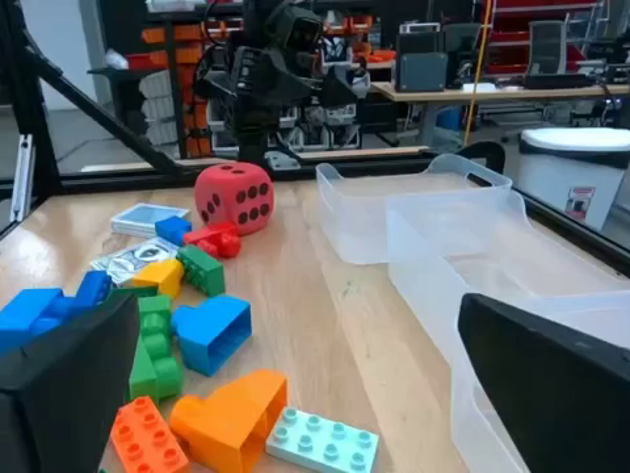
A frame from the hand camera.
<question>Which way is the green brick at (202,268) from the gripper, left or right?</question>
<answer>left</answer>
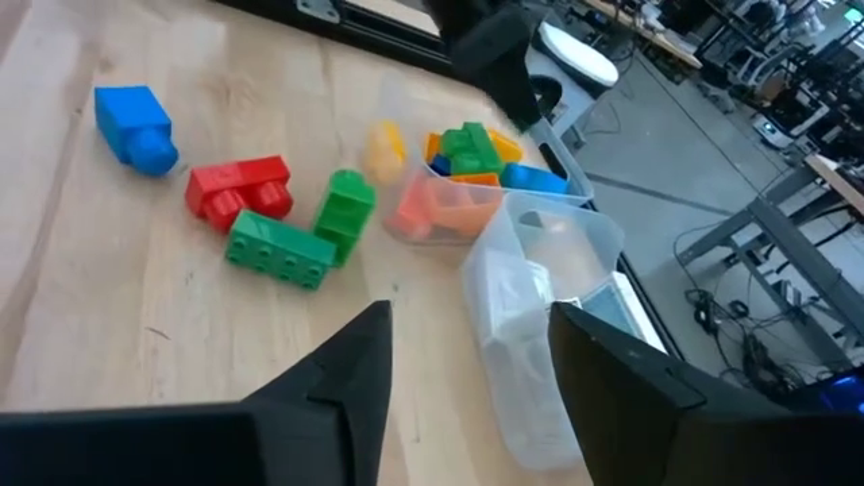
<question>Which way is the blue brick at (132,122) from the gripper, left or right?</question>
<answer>left</answer>
